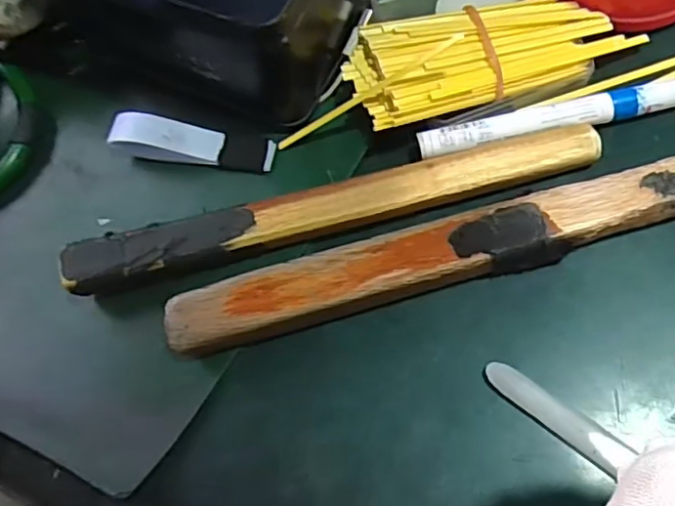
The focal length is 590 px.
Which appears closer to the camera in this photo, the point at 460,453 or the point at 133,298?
the point at 460,453

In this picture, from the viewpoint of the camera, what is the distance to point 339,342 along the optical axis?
0.281m

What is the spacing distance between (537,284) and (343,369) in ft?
0.334

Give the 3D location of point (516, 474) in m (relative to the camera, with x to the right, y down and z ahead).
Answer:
(0.078, 0.096, 0.243)

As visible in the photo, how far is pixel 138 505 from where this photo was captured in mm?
262

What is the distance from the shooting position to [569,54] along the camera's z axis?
303 millimetres

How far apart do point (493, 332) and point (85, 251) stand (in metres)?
0.192

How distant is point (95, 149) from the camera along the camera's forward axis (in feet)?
1.165

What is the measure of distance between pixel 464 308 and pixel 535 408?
5.6cm

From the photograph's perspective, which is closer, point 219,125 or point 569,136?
point 569,136

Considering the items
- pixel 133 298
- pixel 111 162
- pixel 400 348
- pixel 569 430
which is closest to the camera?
pixel 569 430

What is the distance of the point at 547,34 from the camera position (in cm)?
30.8

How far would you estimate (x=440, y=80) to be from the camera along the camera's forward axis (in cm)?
29.9

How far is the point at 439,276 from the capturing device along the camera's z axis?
266mm

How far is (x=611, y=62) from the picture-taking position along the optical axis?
1.024ft

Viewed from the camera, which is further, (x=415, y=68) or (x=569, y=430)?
(x=415, y=68)

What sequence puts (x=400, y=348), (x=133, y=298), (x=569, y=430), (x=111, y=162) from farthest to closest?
(x=111, y=162), (x=133, y=298), (x=400, y=348), (x=569, y=430)

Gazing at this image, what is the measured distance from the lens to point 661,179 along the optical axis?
261mm

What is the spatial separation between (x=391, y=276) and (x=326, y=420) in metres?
0.071

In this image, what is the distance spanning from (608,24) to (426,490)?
0.261 meters

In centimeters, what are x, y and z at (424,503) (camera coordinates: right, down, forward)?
(3.8, 10.7, 24.6)

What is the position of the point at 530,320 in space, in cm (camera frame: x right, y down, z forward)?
(9.3, 3.2, 27.0)

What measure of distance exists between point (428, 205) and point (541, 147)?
0.208 feet
